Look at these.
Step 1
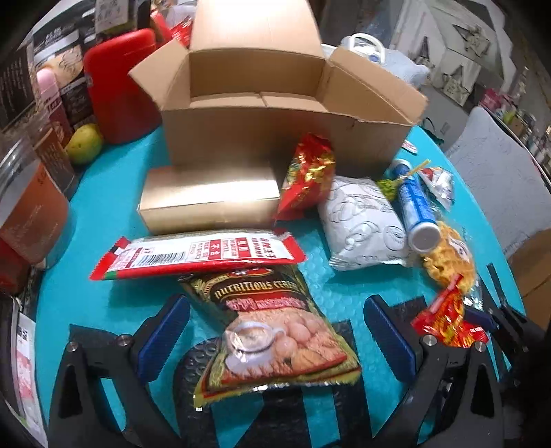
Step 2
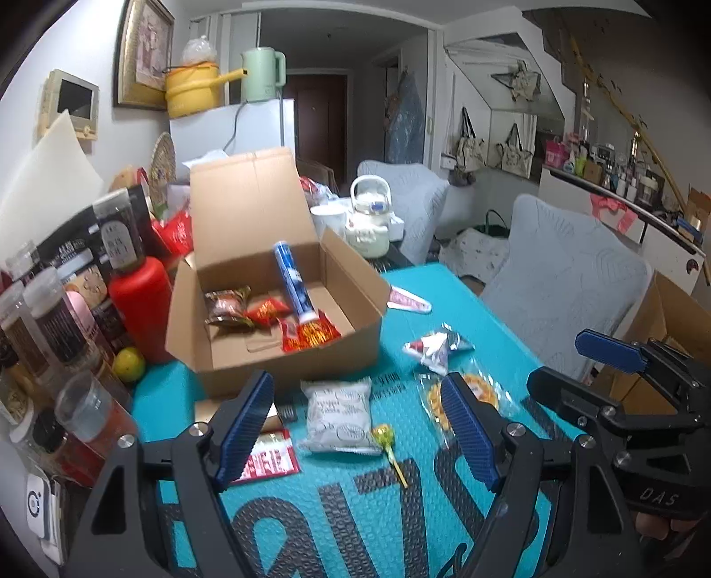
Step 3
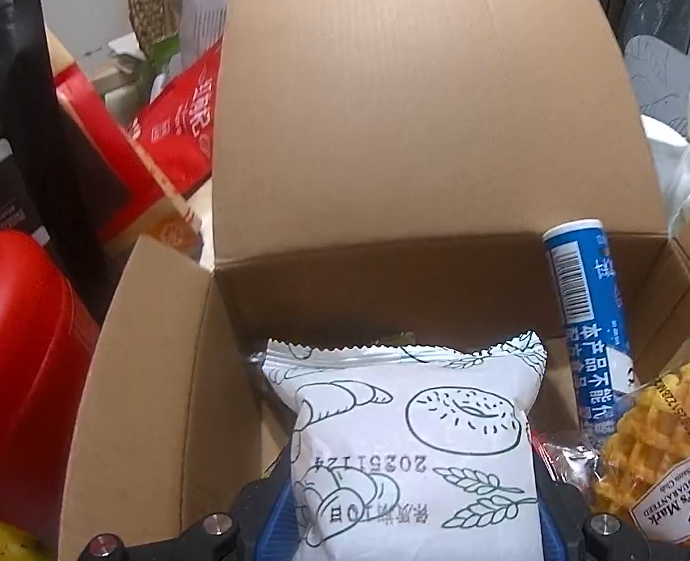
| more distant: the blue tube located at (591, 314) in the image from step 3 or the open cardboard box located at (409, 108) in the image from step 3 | the open cardboard box |
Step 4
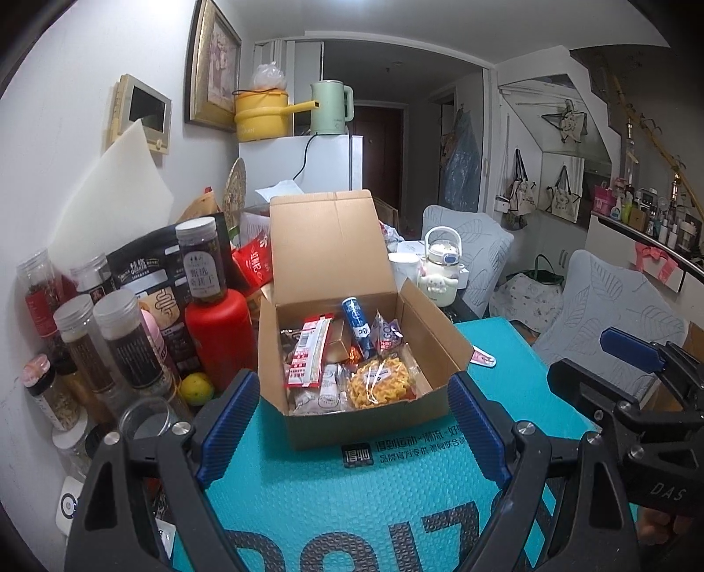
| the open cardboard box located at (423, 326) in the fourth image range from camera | 16.9 inches |
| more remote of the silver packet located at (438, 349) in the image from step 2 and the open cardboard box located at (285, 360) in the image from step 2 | the silver packet |
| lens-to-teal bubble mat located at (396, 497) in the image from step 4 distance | 10.0 inches |
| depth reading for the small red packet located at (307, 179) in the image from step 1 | 5.3 inches |
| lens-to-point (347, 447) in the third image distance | 3.2 inches |
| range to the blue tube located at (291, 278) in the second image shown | 16.7 inches |
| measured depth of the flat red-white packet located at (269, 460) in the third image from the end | 9.8 inches |
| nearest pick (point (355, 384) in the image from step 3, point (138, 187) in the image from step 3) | point (355, 384) in the image from step 3 |
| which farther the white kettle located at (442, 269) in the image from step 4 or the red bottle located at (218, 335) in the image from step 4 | the white kettle |
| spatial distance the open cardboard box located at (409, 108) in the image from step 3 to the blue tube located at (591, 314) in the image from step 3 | 4.7 inches |
